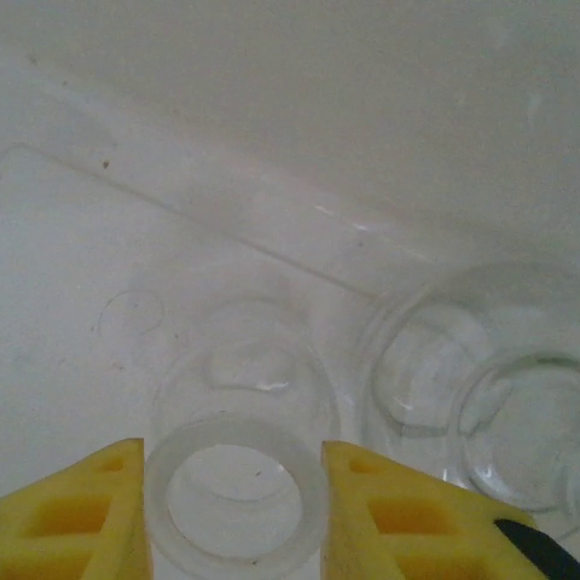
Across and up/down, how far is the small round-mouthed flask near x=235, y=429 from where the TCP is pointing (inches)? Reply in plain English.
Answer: Shift it 0.0 inches to the left and 0.8 inches up.
